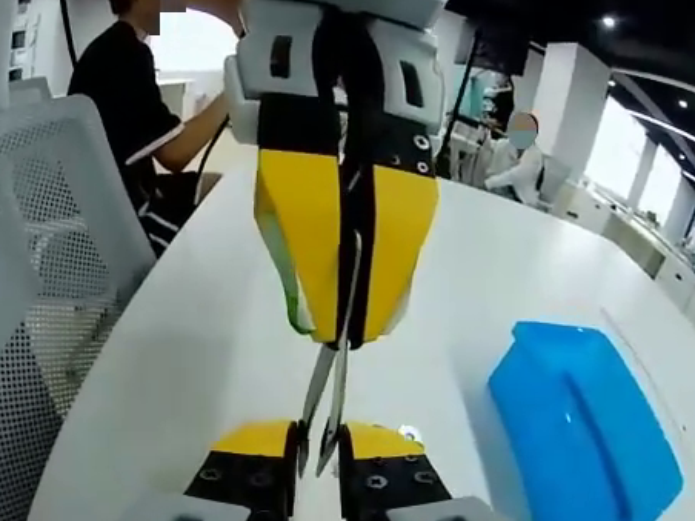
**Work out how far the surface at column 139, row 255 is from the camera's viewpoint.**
23.3 cm

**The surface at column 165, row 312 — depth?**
19.8 cm

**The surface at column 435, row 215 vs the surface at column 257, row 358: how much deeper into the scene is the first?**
30.9 cm

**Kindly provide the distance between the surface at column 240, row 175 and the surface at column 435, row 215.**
30.6 cm

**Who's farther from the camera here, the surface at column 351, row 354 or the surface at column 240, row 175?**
the surface at column 240, row 175

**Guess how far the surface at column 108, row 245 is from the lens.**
20.5 cm

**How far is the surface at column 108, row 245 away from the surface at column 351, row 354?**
20.4 cm

